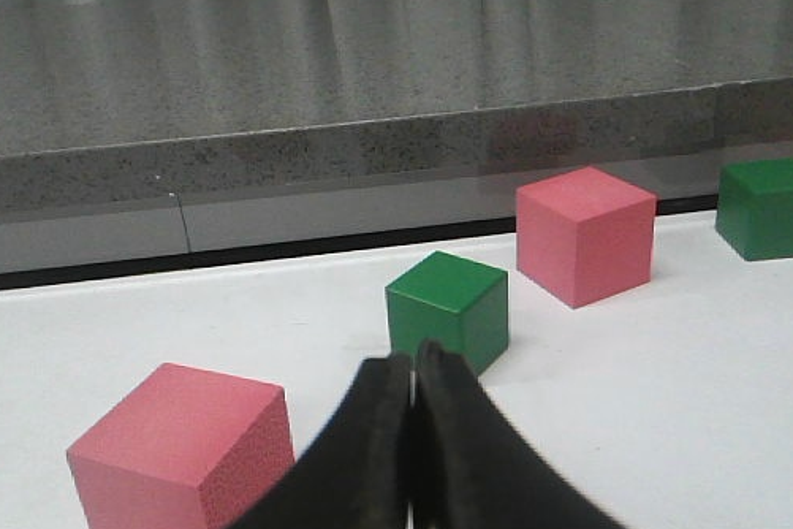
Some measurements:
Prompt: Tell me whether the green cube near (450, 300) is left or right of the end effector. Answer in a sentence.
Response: The lateral correction needed for the green cube near (450, 300) is to the right.

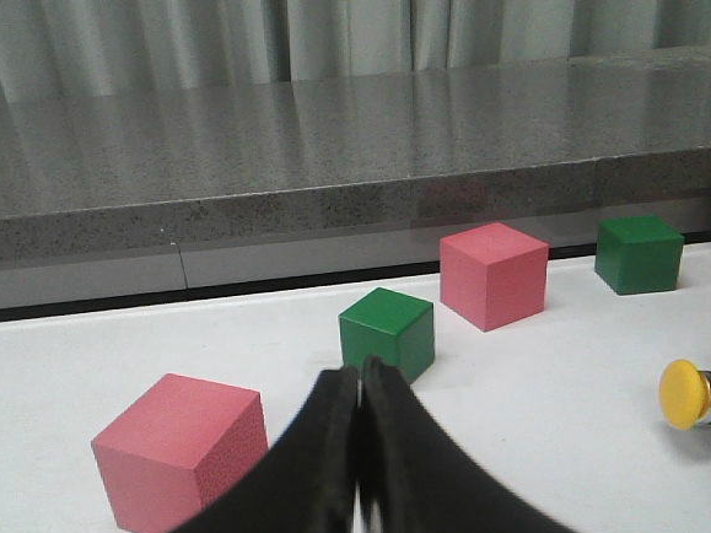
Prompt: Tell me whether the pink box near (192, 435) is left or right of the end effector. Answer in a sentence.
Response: The lateral correction needed for the pink box near (192, 435) is to the left.

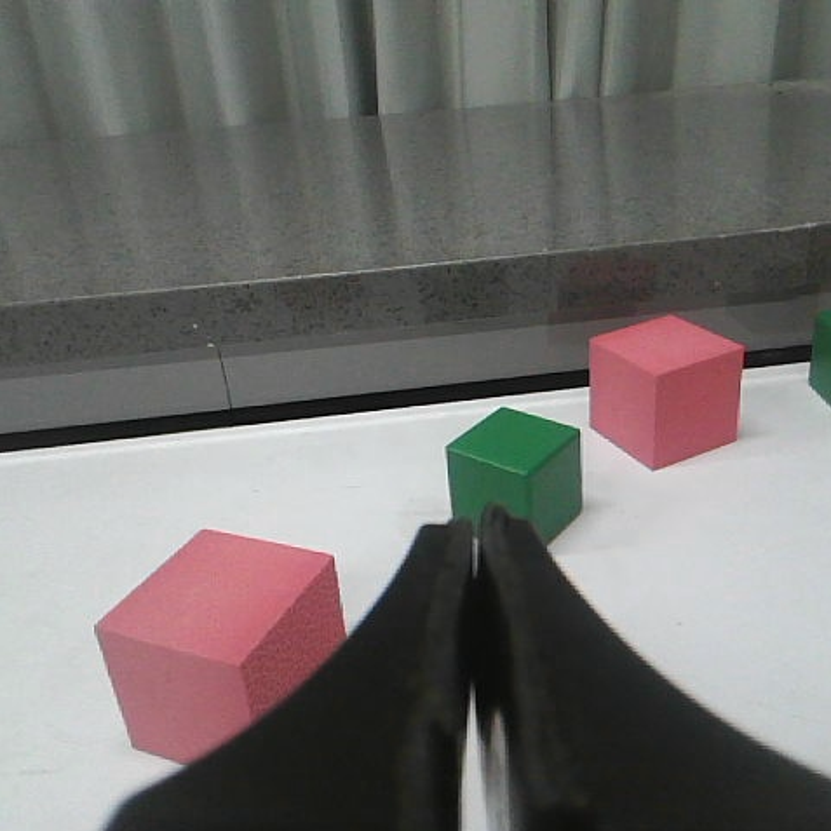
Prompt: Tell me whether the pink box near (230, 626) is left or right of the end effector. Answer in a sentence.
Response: The lateral correction needed for the pink box near (230, 626) is to the left.

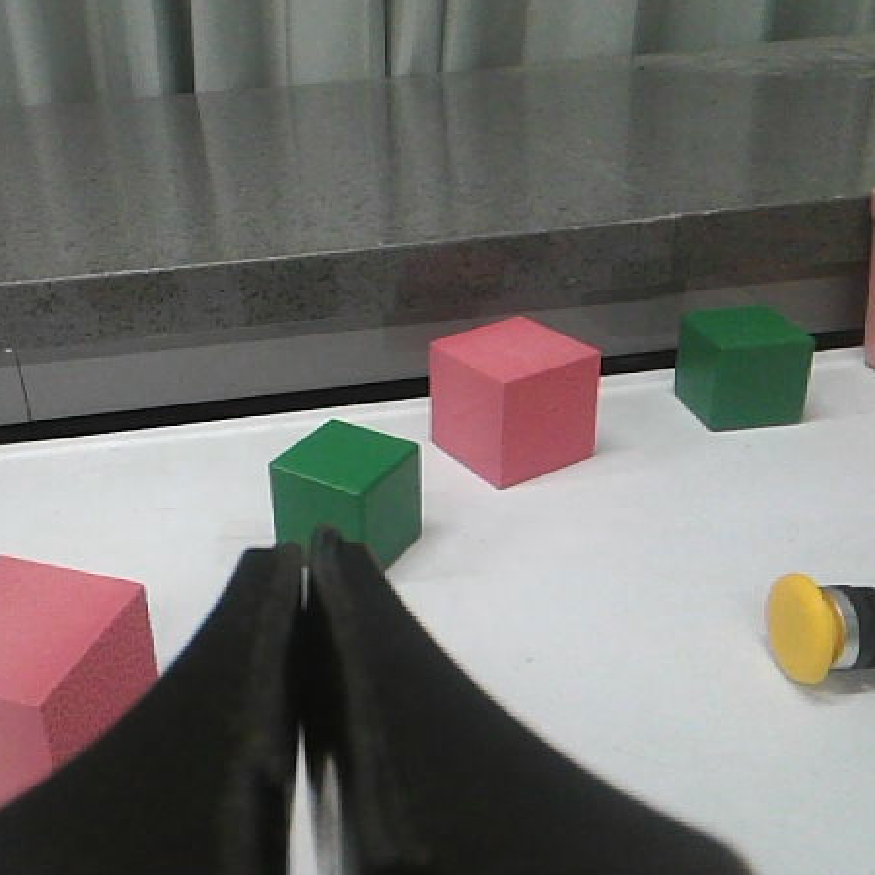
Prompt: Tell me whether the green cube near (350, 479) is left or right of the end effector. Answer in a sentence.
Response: The lateral correction needed for the green cube near (350, 479) is to the right.

